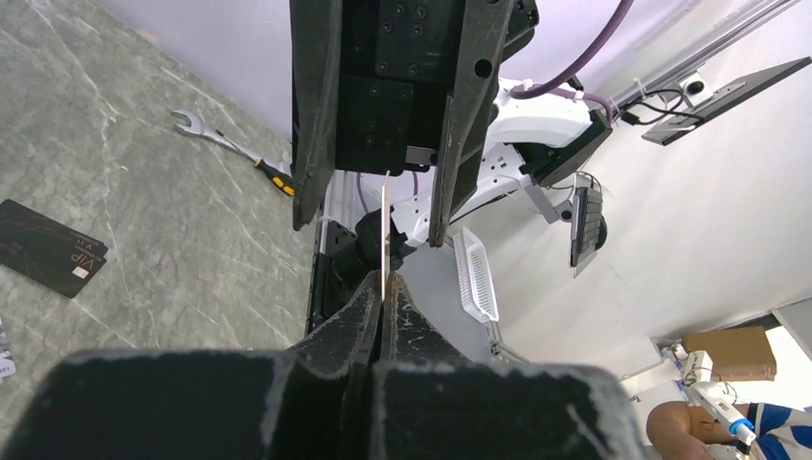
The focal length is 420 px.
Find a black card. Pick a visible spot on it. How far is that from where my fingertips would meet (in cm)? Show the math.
Where the fingertips would meet: at (388, 281), depth ≈ 14.9 cm
Black card: at (46, 251), depth ≈ 37.9 cm
Forward = object depth − fingertip depth = 37.9 − 14.9 = 23.0 cm
Right of the fingertips ≈ -32.7 cm
Down from the fingertips ≈ 0.0 cm
Distance = √(forward² + right² + down²) = √(23.0² + (-32.7)² + 0.0²) = 40.0 cm
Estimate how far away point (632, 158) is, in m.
1.17
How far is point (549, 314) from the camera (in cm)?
187.3
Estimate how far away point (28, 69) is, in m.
0.46
